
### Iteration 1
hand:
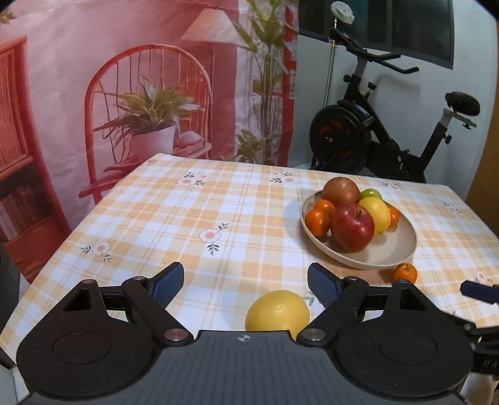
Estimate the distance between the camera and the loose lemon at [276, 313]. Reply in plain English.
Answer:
Depth: 0.177 m.

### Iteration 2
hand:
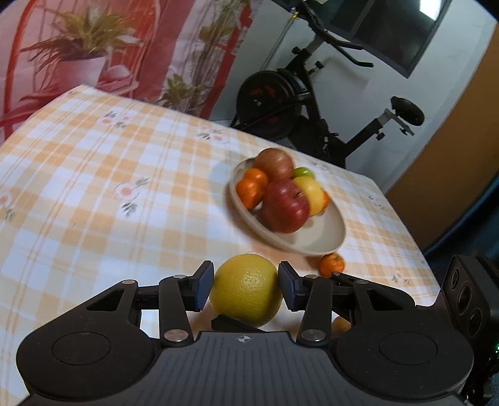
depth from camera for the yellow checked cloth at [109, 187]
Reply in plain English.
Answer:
I'd estimate 0.246 m.
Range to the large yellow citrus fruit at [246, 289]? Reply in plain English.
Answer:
It's 0.139 m away.
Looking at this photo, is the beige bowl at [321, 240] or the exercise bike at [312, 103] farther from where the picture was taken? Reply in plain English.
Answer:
The more distant is the exercise bike.
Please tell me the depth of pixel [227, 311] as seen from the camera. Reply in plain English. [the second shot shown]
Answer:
I'd say 0.139 m.
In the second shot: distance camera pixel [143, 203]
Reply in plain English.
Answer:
The camera is 0.253 m from pixel [143, 203].
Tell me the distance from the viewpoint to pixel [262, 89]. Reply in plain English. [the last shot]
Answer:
The depth is 1.314 m.
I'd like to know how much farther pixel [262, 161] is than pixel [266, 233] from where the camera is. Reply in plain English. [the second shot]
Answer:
0.070 m.
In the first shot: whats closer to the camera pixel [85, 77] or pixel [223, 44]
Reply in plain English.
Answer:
The nearer one is pixel [85, 77].
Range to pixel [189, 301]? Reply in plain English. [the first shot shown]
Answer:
The camera is 0.238 m from pixel [189, 301].
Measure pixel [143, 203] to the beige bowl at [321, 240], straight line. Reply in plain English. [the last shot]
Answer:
About 0.250 m.
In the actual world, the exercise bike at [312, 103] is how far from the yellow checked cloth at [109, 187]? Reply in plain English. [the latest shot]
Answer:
Best guess: 1.239 m.
